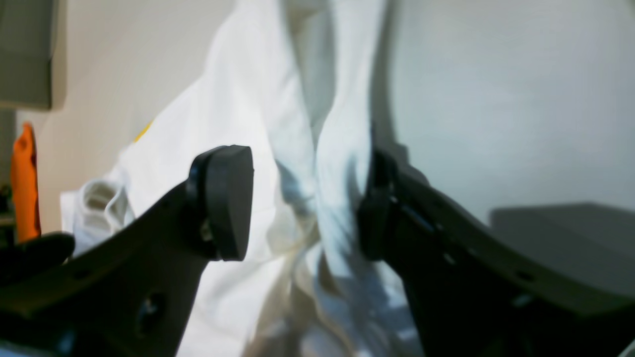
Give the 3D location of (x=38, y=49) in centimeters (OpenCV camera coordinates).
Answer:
(-52.8, -24.5, 50.5)

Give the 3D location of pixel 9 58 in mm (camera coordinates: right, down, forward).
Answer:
(-551, -215, 473)

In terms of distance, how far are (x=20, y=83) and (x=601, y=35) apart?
0.757 metres

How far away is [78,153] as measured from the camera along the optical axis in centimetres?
39.5

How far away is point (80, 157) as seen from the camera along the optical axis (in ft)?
1.277

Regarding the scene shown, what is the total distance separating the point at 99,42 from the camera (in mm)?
329

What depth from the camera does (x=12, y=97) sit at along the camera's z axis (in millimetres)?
477

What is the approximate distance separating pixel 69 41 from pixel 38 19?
8.36 inches

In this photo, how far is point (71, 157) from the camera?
0.416 m

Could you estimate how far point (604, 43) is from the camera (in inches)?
3.21

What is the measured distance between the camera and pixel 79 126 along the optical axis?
1.270ft

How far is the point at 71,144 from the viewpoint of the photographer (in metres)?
0.413

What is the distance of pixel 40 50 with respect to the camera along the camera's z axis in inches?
19.90

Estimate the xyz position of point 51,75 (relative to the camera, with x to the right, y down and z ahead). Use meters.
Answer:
(-0.487, -0.189, 0.490)
